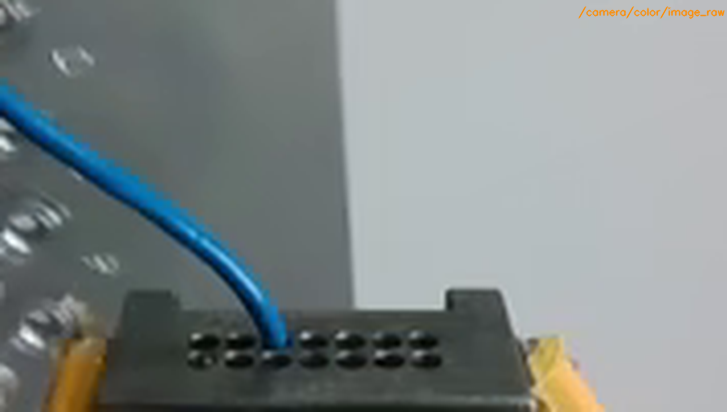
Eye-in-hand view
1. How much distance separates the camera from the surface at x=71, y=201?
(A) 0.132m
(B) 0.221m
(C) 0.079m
(B)
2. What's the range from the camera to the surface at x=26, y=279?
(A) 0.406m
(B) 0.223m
(B)
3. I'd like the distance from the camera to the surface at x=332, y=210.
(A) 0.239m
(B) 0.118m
(A)
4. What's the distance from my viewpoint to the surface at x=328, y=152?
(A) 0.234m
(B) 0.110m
(A)
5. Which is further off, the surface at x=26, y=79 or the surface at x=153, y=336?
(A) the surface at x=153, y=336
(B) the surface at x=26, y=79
(B)
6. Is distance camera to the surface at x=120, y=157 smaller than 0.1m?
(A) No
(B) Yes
(A)
